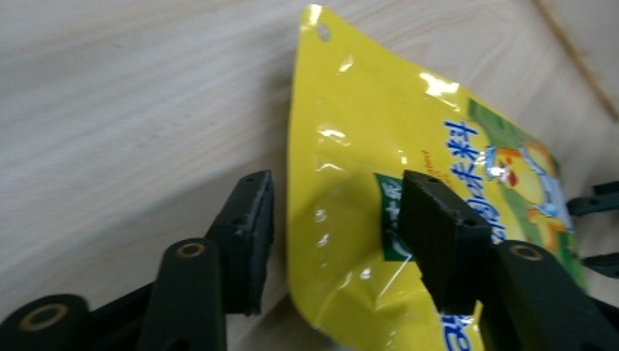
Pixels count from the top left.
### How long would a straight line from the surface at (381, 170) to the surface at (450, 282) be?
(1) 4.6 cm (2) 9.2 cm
1

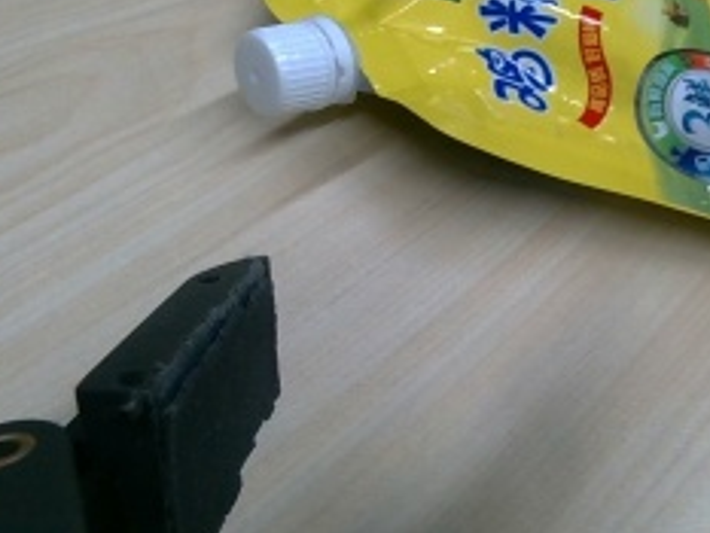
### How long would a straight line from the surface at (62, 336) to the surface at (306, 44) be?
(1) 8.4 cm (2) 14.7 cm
1

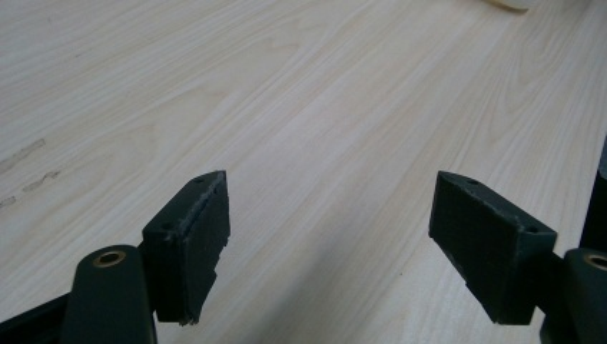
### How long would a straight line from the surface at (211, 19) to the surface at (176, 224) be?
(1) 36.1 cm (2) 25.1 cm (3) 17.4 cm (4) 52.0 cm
2

